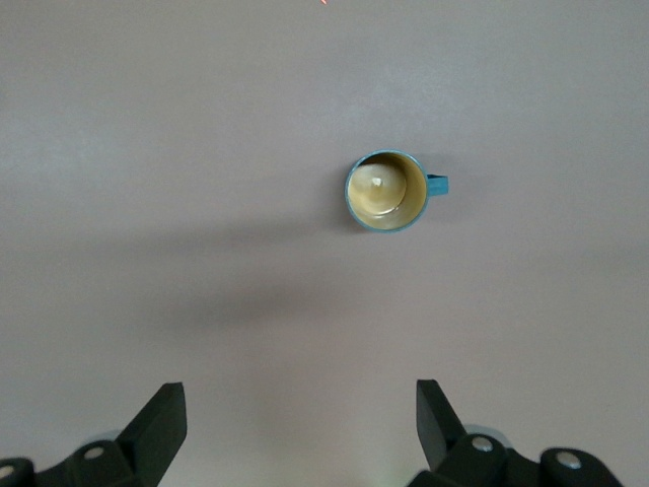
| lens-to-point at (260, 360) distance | 53.5 cm |
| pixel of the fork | not in view |
